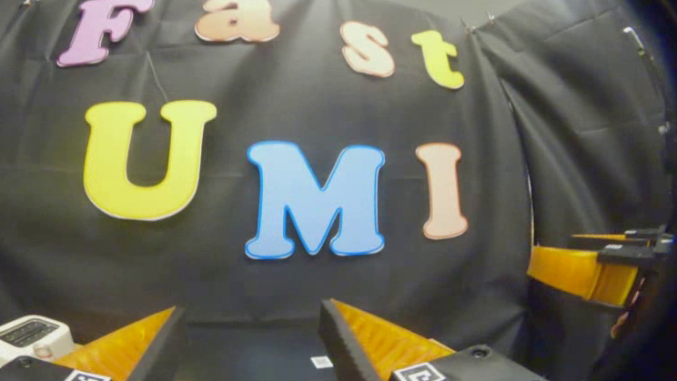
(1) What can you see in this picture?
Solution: I can see large colourful letters on a black cloth backdrop, orange and black gripper fingers, part of a white device at the lower left, and some small black-and-white printed markers.
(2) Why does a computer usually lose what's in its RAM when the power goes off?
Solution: Ordinary RAM is volatile, meaning it needs constant power to hold its data.
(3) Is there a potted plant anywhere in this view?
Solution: No, there is no potted plant in view.
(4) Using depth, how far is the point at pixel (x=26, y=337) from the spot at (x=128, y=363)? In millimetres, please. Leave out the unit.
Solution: 552
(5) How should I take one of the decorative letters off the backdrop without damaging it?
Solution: Hold the letter by its edges and ease it away slowly, so that neither the letter nor the cloth behind it gets bent or torn.
